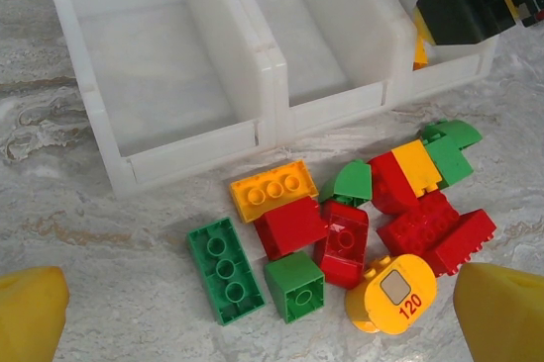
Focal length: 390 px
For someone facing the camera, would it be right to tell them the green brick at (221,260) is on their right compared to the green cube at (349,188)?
Yes.

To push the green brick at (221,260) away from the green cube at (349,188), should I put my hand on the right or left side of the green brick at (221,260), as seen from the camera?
Right.

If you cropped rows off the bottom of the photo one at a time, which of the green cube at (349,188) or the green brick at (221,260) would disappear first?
The green brick.

